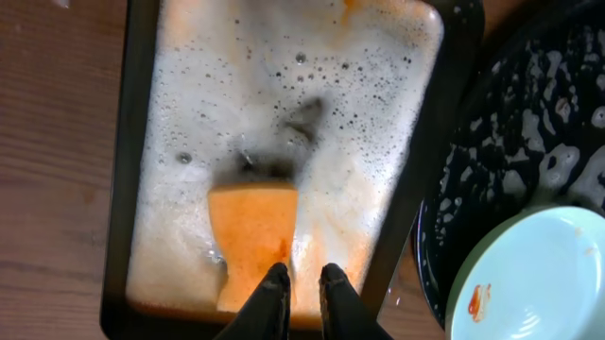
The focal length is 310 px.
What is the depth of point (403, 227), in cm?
23.6
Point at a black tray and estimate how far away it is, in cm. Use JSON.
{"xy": [125, 324], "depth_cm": 22.3}
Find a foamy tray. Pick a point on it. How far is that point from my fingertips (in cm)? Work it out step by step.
Where the fingertips would meet: at (301, 279), depth ≈ 9.5 cm
Foamy tray: at (301, 90), depth ≈ 19.7 cm
Forward = object depth - fingertip depth = 19.7 - 9.5 = 10.2 cm
Right of the fingertips ≈ -0.1 cm
Down from the fingertips ≈ -8.5 cm
Straight-line distance = √(forward² + right² + down²) = √(10.2² + (-0.1)² + (-8.5)²) = 13.3 cm
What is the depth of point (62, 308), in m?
0.227
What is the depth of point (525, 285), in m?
0.270
